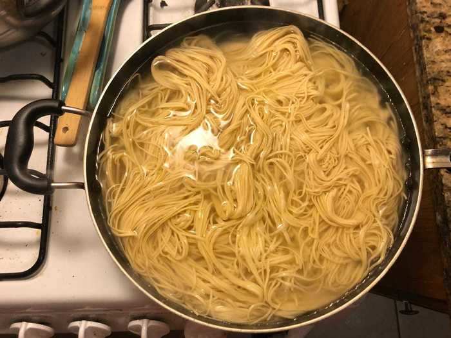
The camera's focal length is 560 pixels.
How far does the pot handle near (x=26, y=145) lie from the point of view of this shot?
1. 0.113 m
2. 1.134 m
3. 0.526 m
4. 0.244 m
3
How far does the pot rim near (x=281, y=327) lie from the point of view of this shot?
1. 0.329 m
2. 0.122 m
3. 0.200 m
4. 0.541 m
4
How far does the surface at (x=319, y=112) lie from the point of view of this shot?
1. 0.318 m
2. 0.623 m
2
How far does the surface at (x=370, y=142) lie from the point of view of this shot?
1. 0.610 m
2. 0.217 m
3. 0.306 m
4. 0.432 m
1
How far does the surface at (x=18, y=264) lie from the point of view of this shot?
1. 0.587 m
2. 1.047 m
1
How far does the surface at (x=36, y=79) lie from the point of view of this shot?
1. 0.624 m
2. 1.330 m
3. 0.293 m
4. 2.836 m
1
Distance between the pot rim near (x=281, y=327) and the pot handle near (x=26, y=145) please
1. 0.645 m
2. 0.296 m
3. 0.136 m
2
